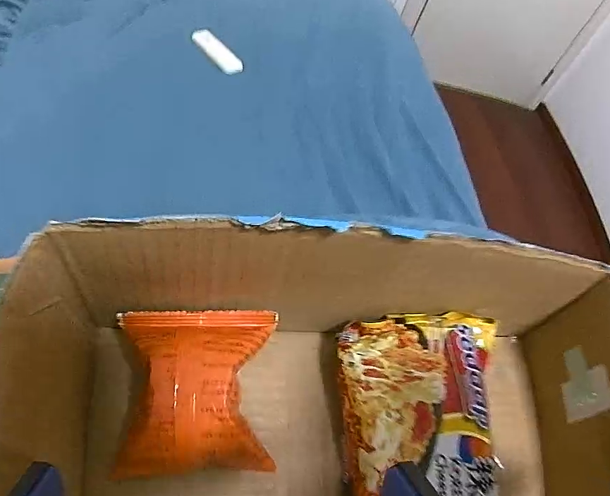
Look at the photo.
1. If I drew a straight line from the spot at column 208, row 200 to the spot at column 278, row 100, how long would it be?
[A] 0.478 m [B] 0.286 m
[B]
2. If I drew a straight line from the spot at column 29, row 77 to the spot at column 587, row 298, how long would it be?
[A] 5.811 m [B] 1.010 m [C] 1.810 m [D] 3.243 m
[B]
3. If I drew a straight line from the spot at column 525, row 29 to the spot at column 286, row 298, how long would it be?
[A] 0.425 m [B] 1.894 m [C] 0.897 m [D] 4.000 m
[B]
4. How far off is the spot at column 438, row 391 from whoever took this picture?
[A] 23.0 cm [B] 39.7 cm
[A]
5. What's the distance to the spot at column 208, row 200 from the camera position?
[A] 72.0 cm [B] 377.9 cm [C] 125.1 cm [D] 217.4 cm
[A]
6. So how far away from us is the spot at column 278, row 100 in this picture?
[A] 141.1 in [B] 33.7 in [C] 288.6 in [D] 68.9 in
[B]
